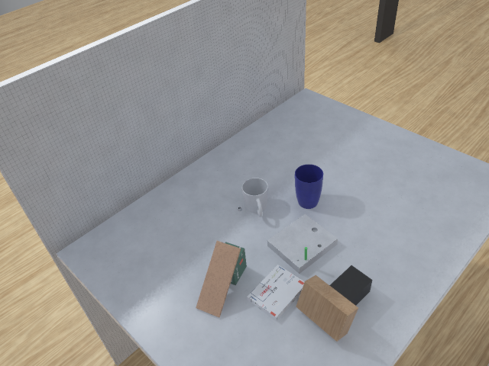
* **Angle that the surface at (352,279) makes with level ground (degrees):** 0 deg
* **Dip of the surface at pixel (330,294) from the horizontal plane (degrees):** 21 deg
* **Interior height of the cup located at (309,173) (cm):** 11.1 cm
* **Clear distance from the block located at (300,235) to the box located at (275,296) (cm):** 1.9 cm
